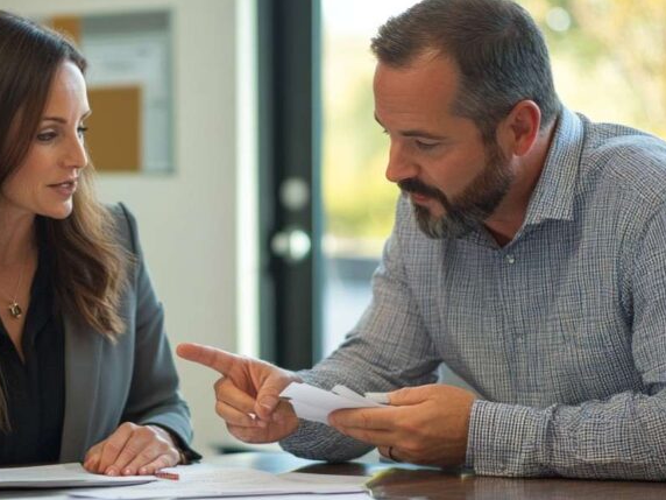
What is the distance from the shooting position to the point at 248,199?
393cm

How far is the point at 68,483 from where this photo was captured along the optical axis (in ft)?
5.28

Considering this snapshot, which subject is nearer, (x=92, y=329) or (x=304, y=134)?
(x=92, y=329)

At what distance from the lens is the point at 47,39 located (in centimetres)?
204

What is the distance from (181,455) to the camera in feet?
6.41

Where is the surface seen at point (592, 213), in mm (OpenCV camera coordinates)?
(342, -48, 1923)

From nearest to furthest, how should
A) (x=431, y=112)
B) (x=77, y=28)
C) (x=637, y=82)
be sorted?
(x=431, y=112) → (x=637, y=82) → (x=77, y=28)

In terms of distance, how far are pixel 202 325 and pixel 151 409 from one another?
6.00 feet

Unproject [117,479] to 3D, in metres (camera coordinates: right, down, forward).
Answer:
(-0.25, 0.27, 1.66)

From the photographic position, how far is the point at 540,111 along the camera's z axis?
6.53ft

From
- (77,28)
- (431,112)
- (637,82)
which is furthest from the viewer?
(77,28)

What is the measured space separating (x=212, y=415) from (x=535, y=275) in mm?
2120

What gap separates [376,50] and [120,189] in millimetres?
2217

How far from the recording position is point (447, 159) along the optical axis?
1.95 m

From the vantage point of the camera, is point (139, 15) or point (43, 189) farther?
point (139, 15)

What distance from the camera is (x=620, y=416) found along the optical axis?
5.55 ft

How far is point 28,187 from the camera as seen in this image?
201 cm

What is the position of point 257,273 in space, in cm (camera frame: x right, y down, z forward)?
(-21, 6, 396)

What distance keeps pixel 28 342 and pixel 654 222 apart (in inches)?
34.5

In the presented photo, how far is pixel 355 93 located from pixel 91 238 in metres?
1.91

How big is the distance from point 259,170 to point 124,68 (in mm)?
497

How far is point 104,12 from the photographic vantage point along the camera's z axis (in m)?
4.08

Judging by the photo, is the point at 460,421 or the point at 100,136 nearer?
the point at 460,421
